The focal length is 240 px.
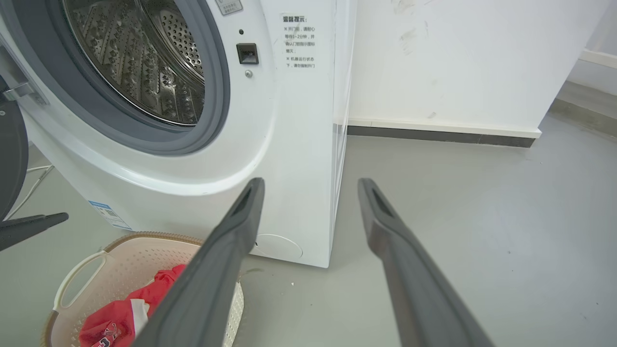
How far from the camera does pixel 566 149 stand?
0.83 metres

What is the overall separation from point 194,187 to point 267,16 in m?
0.34

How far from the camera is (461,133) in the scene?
0.87 meters

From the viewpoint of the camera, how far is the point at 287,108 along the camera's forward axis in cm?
28.0

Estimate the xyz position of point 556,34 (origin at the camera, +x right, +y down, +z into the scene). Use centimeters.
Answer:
(71.0, -38.4, 62.4)

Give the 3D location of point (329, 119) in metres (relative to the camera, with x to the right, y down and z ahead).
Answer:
(0.027, -0.060, 0.280)

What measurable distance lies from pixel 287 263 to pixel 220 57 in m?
0.48

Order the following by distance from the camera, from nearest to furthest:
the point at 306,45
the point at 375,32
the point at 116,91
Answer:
the point at 306,45, the point at 116,91, the point at 375,32

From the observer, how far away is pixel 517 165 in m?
0.79

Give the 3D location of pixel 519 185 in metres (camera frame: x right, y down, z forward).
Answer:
(0.677, 0.049, 0.726)

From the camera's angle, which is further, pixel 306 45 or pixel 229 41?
pixel 229 41

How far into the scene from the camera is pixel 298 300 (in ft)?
1.71

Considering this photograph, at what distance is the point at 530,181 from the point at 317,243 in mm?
753

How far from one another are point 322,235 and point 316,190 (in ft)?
0.42

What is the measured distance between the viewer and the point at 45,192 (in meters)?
0.83

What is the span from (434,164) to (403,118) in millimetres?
206

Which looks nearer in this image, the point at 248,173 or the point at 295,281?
the point at 248,173

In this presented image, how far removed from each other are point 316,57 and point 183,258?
0.50 m

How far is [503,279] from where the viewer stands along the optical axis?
0.52m

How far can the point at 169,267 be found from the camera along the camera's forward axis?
547 millimetres

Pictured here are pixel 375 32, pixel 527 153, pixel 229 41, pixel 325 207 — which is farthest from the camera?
pixel 527 153

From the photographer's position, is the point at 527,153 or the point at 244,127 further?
the point at 527,153

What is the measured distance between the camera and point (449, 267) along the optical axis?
55.2 cm
